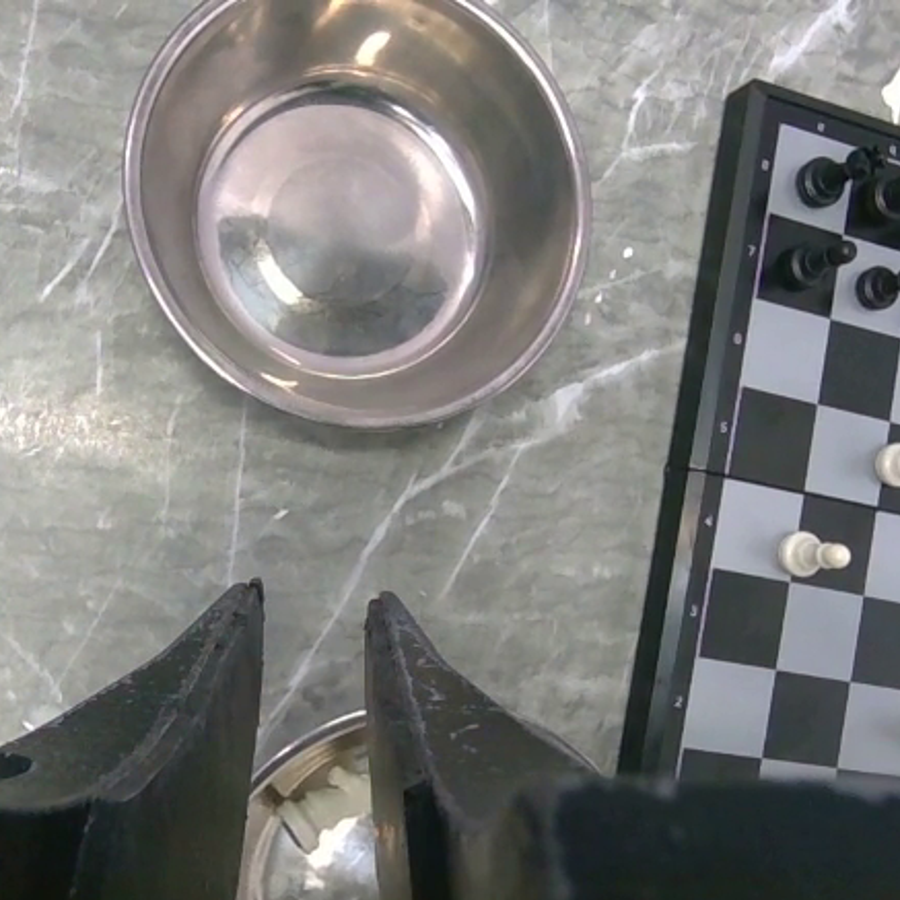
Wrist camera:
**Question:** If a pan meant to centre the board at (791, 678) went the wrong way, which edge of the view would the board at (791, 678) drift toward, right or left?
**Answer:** right

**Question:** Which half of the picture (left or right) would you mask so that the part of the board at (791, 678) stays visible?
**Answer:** left

